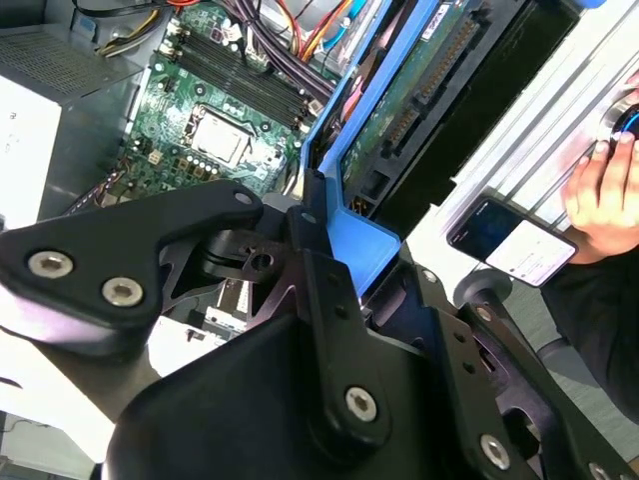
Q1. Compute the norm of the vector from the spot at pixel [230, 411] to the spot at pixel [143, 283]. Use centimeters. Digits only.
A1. 2.7

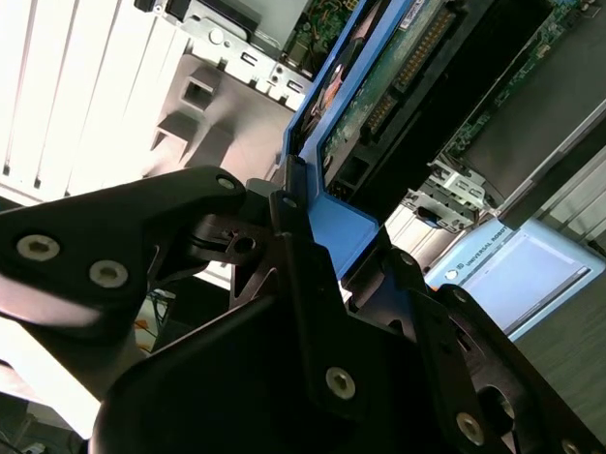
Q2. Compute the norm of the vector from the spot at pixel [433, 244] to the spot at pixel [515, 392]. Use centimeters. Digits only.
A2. 49.5

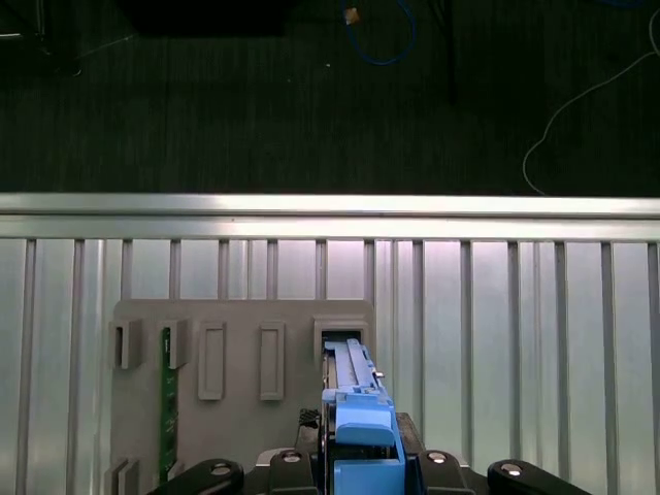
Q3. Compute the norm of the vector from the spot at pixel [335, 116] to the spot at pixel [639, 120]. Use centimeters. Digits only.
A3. 91.0

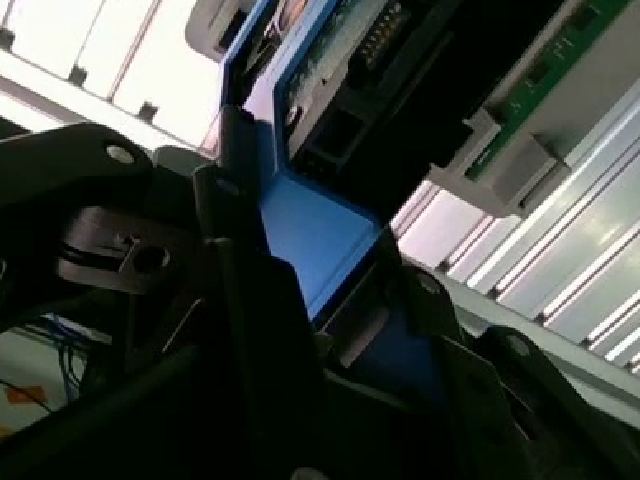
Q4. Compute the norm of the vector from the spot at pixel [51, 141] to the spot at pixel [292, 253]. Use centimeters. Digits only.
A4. 5.3

